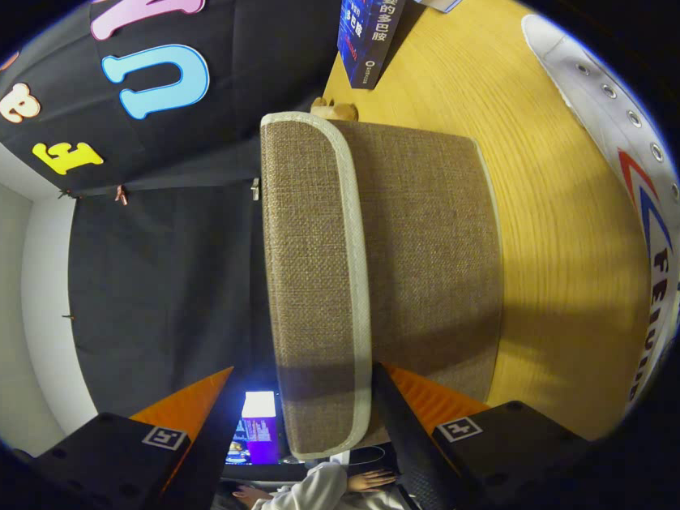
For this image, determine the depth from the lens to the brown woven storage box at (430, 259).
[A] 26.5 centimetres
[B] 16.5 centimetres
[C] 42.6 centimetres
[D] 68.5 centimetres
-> B
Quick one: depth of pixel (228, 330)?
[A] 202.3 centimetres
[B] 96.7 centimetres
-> B
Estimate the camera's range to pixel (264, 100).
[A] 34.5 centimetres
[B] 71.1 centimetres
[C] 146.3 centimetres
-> B
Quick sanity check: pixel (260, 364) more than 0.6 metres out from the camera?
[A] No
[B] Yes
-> B
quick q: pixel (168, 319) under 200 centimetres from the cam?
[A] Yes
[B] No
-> A
